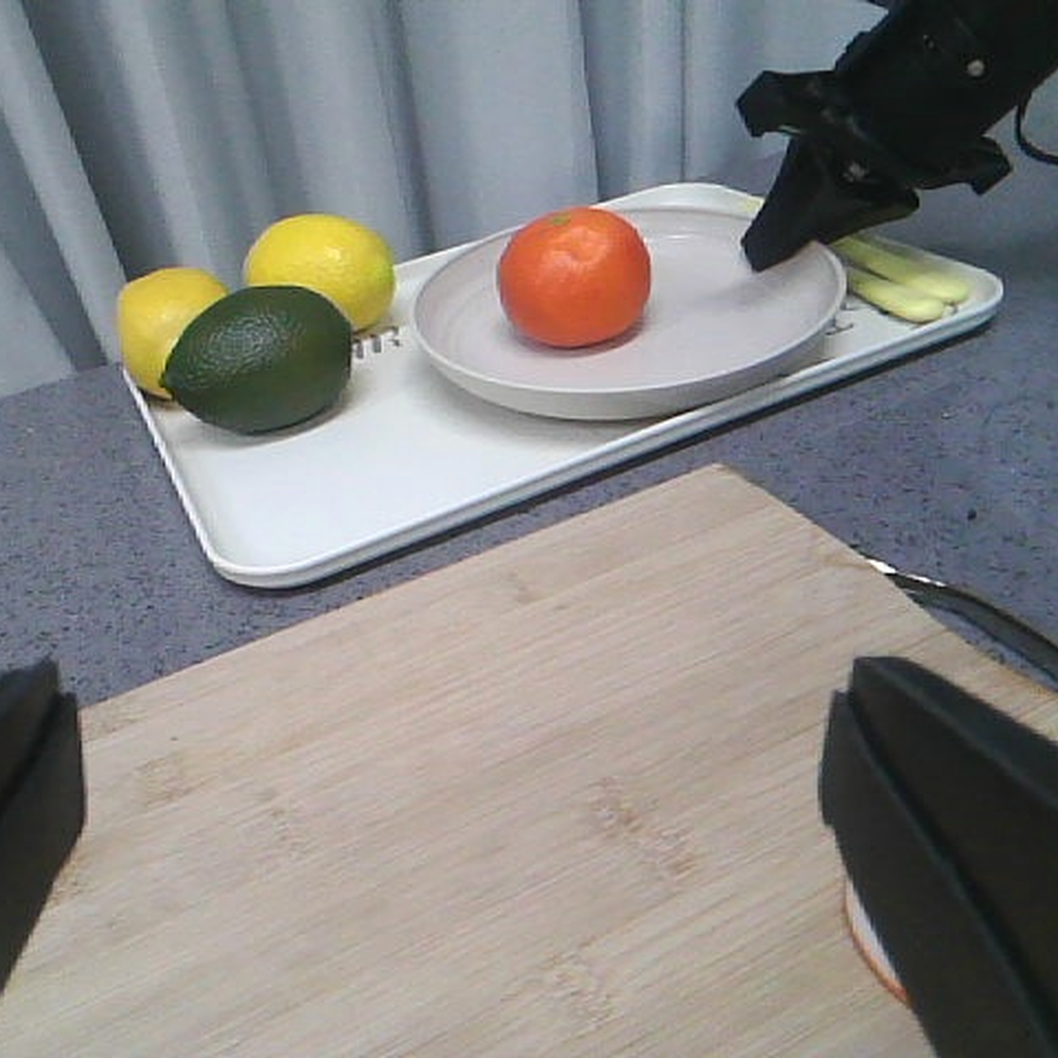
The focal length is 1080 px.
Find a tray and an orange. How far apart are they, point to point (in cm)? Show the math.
Tray: at (415, 457), depth ≈ 46.5 cm
Orange: at (576, 270), depth ≈ 48.3 cm
Difference across the image ≈ 11.0 cm
Depth difference = 48.3 − 46.5 = 1.8 cm
Straight-line distance = √(difference across the image² + depth difference²) = √(11.0² + 1.8²) = 11.1 cm
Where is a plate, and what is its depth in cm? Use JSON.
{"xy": [724, 329], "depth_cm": 52.3}
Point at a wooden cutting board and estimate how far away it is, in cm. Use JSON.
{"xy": [488, 810], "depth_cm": 27.6}
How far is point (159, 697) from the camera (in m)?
0.33
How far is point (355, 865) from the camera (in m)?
0.27
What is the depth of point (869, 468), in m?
0.41
